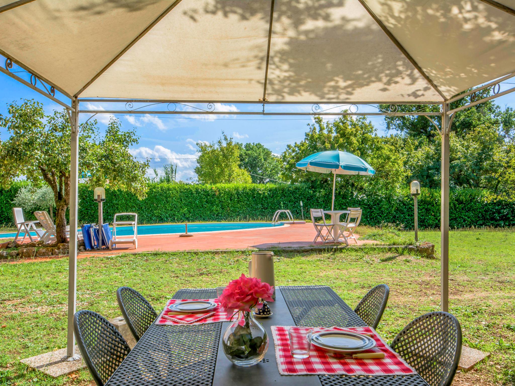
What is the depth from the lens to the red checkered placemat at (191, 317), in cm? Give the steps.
Edge pixels: (156, 318), (236, 317)
True size across the view ≈ 37.3 cm
Apparent size = sqrt((236 - 156)^2 + (318 - 317)^2) = 80 px
Focal length ≈ 390 px
Distance = focal length * true size / apparent size = 390 * 37.3 / 80 = 181.8 cm
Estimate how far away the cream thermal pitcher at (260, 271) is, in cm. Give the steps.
Edge pixels: (270, 251), (270, 285)
True size across the view ≈ 17.5 cm
Apparent size = 285 - 251 = 34 px
Distance = focal length * true size / apparent size = 390 * 17.5 / 34 = 200.7 cm
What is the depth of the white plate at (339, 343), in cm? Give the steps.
Edge pixels: (311, 341), (375, 341)
True size across the view ≈ 24.0 cm
Apparent size = 375 - 311 = 64 px
Distance = focal length * true size / apparent size = 390 * 24.0 / 64 = 146.2 cm
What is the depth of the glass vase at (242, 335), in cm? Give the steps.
Edge pixels: (245, 311), (245, 366)
True size across the view ≈ 17.8 cm
Apparent size = 366 - 311 = 55 px
Distance = focal length * true size / apparent size = 390 * 17.8 / 55 = 126.2 cm
